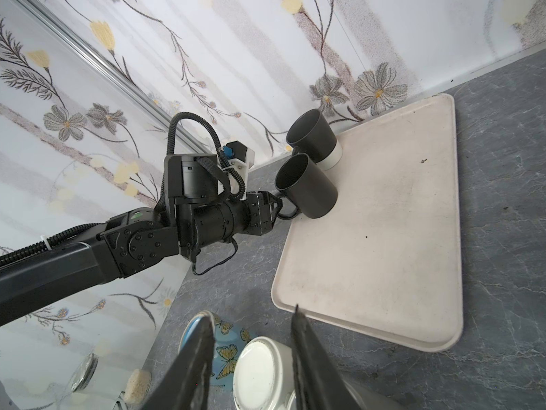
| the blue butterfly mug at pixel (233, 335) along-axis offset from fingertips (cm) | 16 |
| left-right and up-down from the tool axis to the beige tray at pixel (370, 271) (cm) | 17 right, then 15 down |
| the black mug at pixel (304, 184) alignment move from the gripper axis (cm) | 10 right, then 8 down |
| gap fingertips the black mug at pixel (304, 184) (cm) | 34 |
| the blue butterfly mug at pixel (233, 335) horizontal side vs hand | left |
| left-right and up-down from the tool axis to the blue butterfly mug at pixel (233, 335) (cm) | 2 left, then 25 down |
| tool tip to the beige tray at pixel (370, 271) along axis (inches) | 7 |
